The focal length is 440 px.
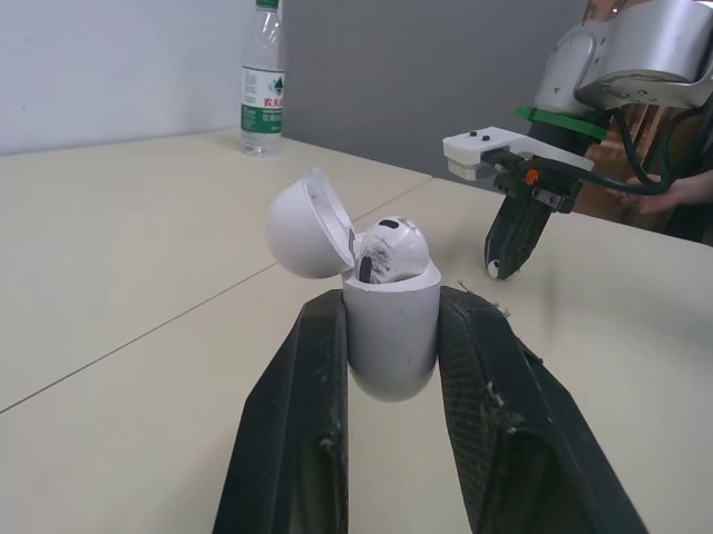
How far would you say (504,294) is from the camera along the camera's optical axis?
15.14 inches

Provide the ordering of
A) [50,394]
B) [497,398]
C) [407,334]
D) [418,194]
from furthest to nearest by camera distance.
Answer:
[418,194], [50,394], [407,334], [497,398]

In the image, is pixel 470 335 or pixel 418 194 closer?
pixel 470 335

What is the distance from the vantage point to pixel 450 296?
87 millimetres

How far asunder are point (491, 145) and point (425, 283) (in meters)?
0.263

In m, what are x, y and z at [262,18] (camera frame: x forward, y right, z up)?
(0.632, -0.140, 0.366)

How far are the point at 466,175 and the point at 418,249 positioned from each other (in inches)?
10.61

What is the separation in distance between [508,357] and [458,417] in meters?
0.015

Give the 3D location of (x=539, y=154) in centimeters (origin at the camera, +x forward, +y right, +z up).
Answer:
(31.4, 13.3, 8.2)

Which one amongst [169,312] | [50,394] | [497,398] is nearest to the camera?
[497,398]

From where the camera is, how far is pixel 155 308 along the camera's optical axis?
0.303 metres

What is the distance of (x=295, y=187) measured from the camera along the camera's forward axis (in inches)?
3.46

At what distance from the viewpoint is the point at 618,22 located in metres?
0.289

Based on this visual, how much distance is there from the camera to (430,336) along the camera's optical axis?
88mm

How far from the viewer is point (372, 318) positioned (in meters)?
0.084

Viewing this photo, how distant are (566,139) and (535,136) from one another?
0.023 meters

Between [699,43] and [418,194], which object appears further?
[418,194]

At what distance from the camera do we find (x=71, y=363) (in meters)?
0.247

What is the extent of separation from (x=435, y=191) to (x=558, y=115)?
344 mm

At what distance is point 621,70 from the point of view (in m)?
0.278

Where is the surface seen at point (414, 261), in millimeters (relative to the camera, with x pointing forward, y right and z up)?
(85, 11, 1)

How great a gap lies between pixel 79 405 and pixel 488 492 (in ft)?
0.753

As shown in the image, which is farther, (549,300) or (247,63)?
(247,63)
